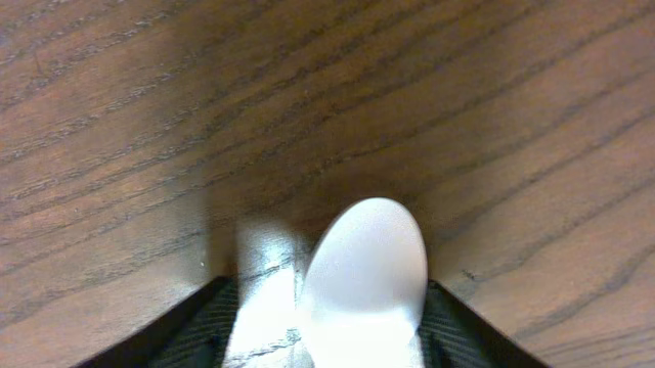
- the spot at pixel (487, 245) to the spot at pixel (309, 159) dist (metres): 0.05
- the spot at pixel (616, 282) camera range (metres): 0.09
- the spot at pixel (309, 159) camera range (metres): 0.08
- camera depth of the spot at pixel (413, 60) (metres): 0.08
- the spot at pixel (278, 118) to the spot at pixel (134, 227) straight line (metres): 0.05
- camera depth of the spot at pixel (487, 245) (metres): 0.09
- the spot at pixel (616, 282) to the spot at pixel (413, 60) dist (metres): 0.09
